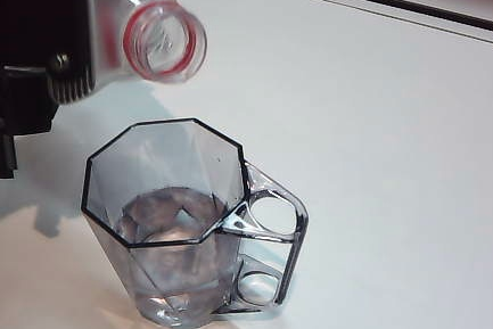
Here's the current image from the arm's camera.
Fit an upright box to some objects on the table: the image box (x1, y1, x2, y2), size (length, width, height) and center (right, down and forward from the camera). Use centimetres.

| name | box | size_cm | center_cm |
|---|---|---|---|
| clear plastic mug | [82, 118, 307, 329] | [10.2, 7.0, 10.1] | [-2.6, 3.9, 27.9] |

